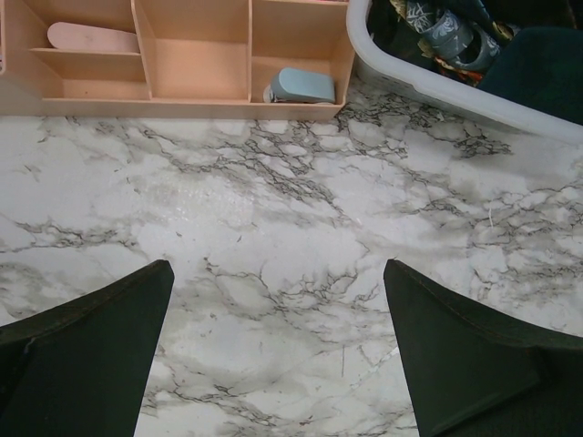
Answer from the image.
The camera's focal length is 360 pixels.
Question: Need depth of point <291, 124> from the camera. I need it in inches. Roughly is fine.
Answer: about 14 inches

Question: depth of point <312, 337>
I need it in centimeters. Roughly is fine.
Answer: about 35 centimeters

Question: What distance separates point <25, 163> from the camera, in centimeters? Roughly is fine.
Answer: about 31 centimeters

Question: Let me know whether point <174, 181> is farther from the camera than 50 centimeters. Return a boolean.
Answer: false

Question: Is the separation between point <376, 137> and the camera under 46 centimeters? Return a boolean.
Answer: true

